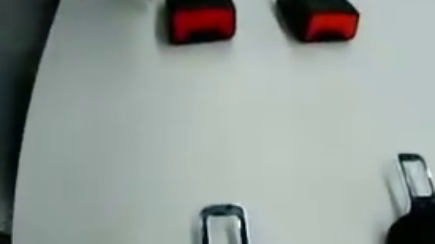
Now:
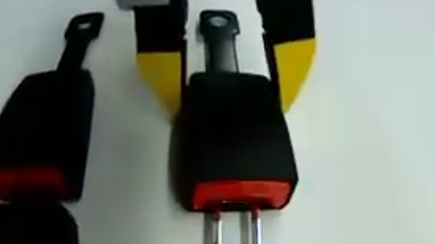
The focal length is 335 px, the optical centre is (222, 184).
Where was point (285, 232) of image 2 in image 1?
[357, 54]
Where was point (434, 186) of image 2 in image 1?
[431, 41]
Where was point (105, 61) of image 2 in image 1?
out of view
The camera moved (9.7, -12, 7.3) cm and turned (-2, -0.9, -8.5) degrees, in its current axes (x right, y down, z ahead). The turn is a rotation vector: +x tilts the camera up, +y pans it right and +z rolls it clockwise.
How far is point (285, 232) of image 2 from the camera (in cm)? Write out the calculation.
Match in image 1: (357, 54)
Lens distortion: too large to triangulate
Depth by eye ≈ 16.2 cm
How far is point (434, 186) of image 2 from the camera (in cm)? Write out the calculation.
Match in image 1: (431, 41)
Lens distortion: too large to triangulate
Depth by eye ≈ 18.3 cm
